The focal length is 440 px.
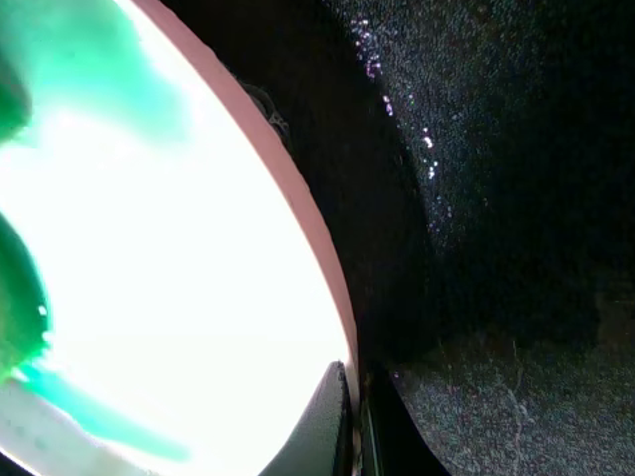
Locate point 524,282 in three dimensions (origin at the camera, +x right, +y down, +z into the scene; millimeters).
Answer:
(39, 9, 79)

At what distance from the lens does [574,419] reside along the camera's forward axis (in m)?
0.09

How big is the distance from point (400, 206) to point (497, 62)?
0.03m

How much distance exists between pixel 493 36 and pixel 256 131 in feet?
0.15

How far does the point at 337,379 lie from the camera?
0.265 ft

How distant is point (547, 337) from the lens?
0.270 feet

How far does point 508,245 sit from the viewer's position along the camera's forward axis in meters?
0.08

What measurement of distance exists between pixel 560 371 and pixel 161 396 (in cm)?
11.6

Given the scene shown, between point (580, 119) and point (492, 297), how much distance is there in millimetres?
36

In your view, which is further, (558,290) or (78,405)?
(78,405)

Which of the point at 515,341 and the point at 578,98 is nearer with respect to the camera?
the point at 578,98

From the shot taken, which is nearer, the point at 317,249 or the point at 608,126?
the point at 608,126

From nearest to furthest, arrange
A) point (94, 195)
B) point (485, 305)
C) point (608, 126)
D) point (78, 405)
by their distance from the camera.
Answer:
point (608, 126), point (485, 305), point (94, 195), point (78, 405)

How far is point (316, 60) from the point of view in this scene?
7.8 centimetres

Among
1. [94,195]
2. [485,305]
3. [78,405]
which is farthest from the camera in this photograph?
[78,405]

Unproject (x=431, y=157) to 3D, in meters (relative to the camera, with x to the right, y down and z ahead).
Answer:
(0.020, -0.015, 0.077)

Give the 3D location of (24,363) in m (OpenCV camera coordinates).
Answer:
(-0.099, 0.042, 0.154)

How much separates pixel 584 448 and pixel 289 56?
0.10m

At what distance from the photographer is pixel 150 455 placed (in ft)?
0.51

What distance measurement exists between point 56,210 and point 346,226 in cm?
8.2

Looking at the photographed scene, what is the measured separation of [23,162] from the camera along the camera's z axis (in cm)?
11.8

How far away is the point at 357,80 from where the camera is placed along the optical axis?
76 mm

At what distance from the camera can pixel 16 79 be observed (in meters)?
0.10
